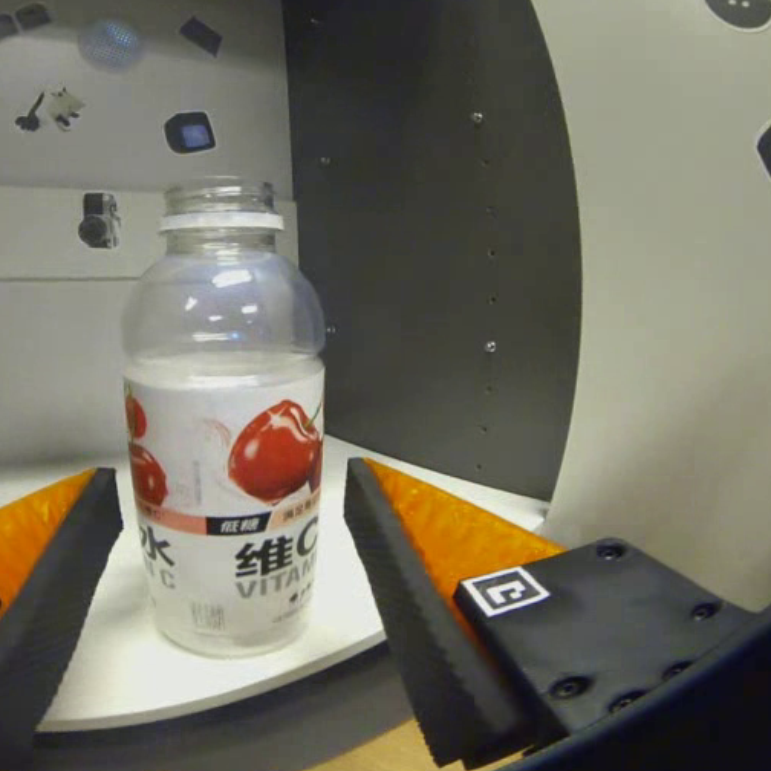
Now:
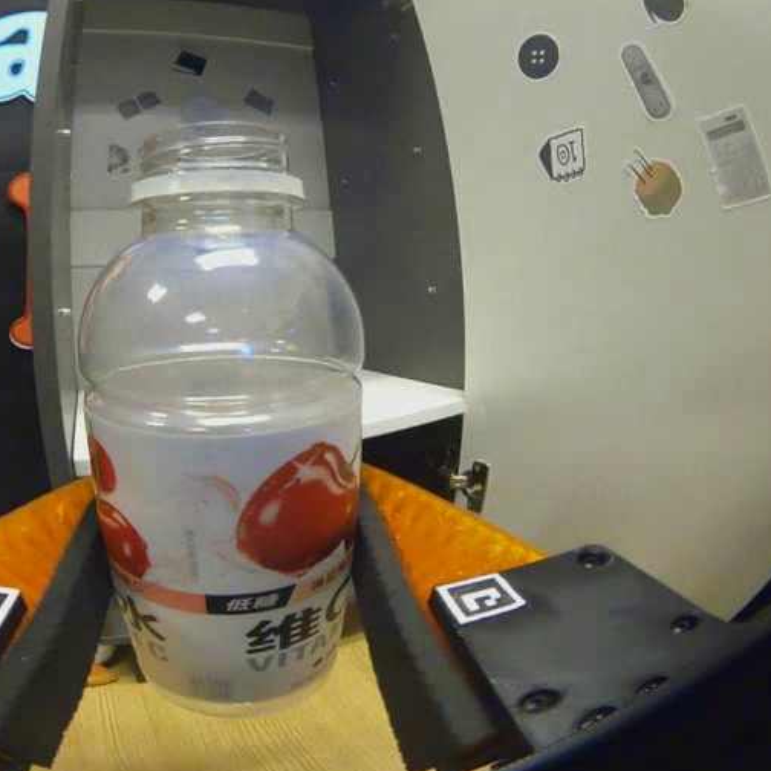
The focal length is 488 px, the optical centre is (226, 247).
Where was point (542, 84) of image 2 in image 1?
[752, 38]
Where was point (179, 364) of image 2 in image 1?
moved
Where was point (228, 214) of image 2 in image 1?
moved
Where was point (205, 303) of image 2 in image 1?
moved
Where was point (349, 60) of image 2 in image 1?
out of view
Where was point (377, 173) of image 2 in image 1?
[394, 153]
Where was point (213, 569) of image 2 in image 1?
moved
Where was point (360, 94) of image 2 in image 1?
[365, 33]
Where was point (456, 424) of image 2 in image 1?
hidden
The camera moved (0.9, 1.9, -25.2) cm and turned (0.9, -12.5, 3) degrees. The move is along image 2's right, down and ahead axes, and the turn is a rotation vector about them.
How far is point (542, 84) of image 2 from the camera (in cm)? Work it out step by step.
Match in image 1: (752, 38)
Lens distortion: too large to triangulate
Depth by eye ≈ 29.6 cm
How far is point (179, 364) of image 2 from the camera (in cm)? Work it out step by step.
Match in image 1: it moved, so can't triangulate
Depth by eye ≈ 8.8 cm
